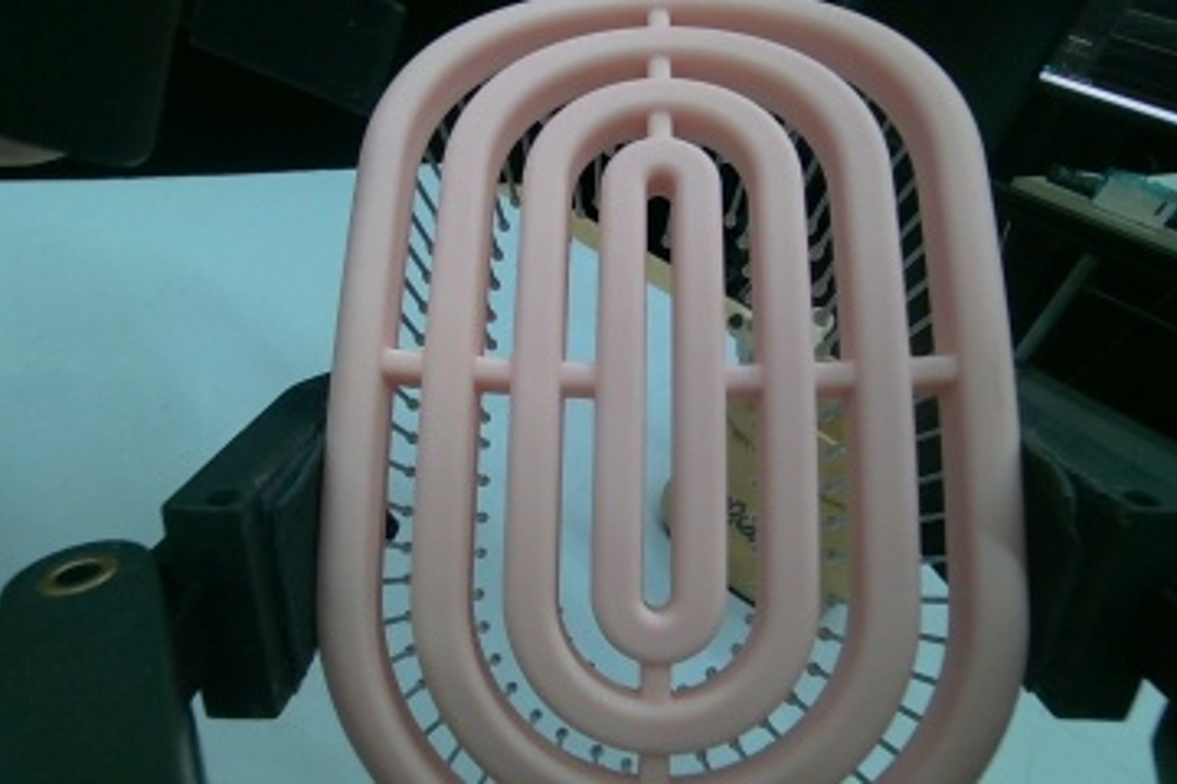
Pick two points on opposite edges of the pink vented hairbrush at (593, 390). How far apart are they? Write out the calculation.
True span ≈ 6.5 cm
Opposite edges: (331, 390), (1011, 390)
Apparent span = 1011 - 331 = 680 px
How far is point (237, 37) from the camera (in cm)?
15.0
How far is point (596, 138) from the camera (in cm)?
8.2
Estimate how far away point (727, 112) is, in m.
0.081
